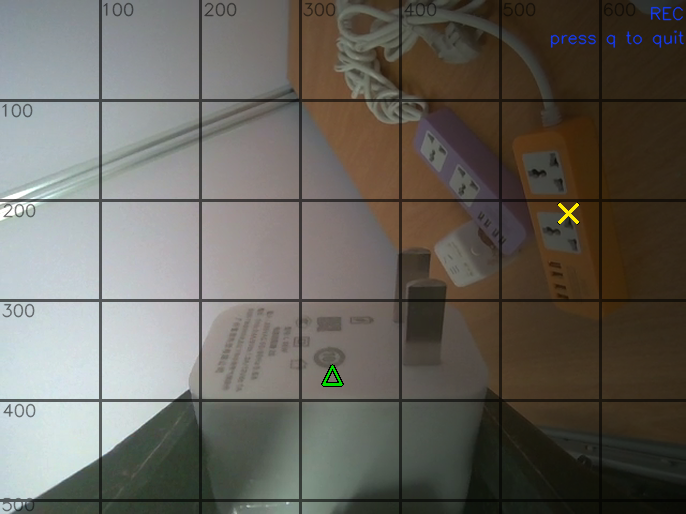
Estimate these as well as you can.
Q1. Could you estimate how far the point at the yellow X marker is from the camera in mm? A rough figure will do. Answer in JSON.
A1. {"answer_mm": 312}

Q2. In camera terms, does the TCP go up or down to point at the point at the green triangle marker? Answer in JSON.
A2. {"answer": "up"}

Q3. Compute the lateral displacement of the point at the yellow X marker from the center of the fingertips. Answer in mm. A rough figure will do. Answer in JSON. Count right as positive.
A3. {"right_mm": 168}

